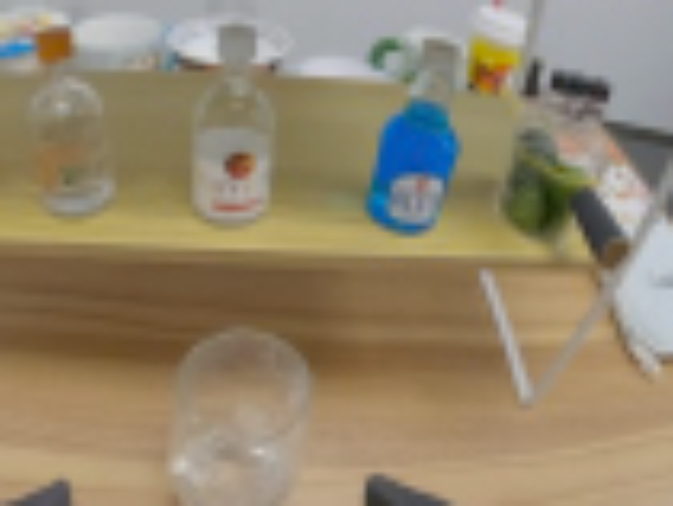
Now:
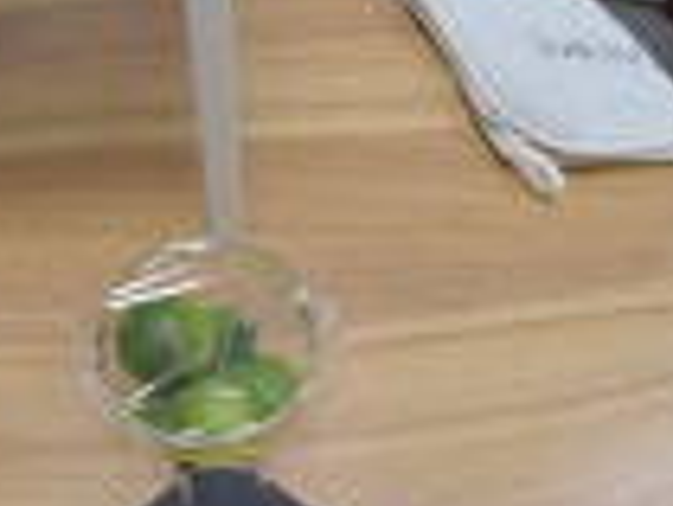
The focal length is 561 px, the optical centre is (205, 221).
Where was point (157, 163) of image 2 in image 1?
[481, 357]
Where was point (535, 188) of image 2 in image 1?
[646, 375]
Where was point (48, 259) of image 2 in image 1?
[444, 414]
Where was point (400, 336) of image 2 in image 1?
[598, 449]
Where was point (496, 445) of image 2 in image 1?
[634, 494]
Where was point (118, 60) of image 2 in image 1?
[431, 275]
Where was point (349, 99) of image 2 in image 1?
[561, 318]
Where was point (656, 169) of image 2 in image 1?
out of view
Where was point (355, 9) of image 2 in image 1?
hidden
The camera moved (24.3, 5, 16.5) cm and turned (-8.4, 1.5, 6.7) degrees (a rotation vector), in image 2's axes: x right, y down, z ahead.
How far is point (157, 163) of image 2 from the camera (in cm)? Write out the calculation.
Same point in image 1: (481, 357)
Lens distortion: too large to triangulate
Depth: about 25.7 cm
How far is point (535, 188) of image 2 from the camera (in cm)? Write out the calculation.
Same point in image 1: (646, 375)
Lens distortion: too large to triangulate
Depth: about 23.2 cm
